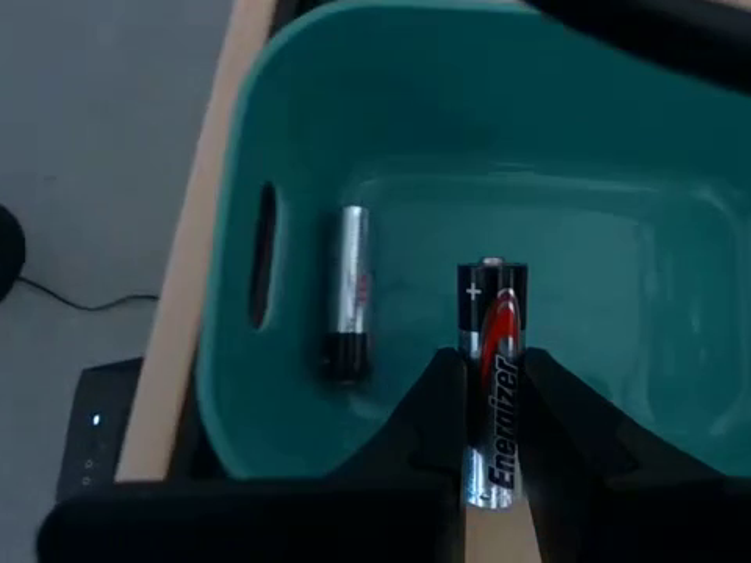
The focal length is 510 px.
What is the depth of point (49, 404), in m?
0.862
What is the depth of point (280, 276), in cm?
11.2
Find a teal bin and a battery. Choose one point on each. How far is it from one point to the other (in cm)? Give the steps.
Teal bin: pixel (690, 200), depth: about 14.6 cm
Battery: pixel (492, 280), depth: about 9.1 cm
Offset in the image plane: about 6.8 cm
Depth offset = 14.6 - 9.1 = 5.5 cm
Straight-line distance = sqrt(offset in the image plane^2 + depth offset^2) = sqrt(6.8^2 + 5.5^2) = 8.7 cm
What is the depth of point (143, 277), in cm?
89.8
